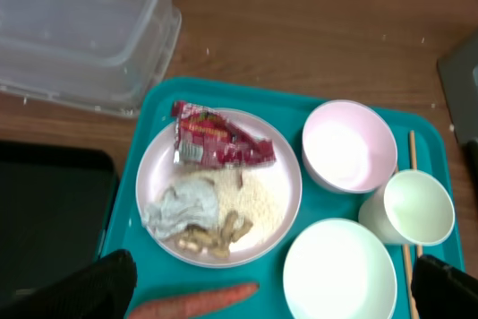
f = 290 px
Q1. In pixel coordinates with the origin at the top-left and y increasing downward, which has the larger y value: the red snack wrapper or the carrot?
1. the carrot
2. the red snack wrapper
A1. 1.

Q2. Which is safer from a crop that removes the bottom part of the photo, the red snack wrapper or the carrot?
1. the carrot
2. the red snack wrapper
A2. 2.

